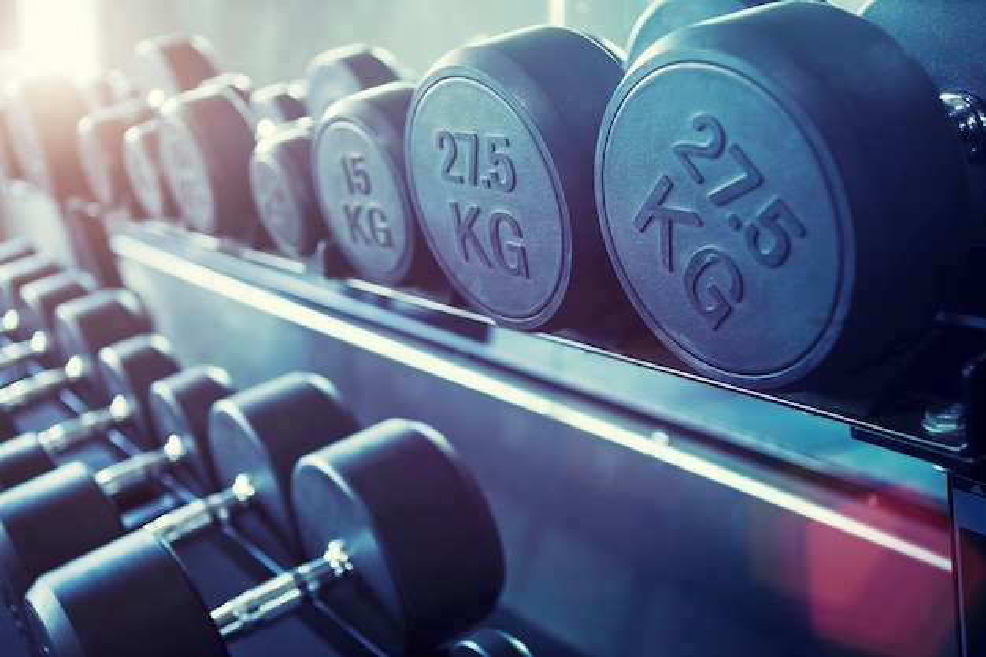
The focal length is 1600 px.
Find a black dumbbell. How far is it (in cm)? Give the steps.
Position in the image: (517, 180)
Edge pixels: (495, 38), (542, 328)
Apparent size = √((542 − 495)² + (328 − 38)²) = 294 px
Real size ≈ 16.4 cm
Distance = focal length × real size / apparent size = 1600 × 16.4 / 294 = 89.3 cm
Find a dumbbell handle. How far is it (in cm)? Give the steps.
Position in the image: (282, 593)
Edge pixels: (218, 627), (348, 556)
Apparent size = √((348 − 218)² + (627 − 556)²) = 148 px
Real size ≈ 10.9 cm
Distance = focal length × real size / apparent size = 1600 × 10.9 / 148 = 117.8 cm
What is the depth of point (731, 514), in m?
1.117
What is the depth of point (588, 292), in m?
0.894
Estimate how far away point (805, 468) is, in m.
1.077
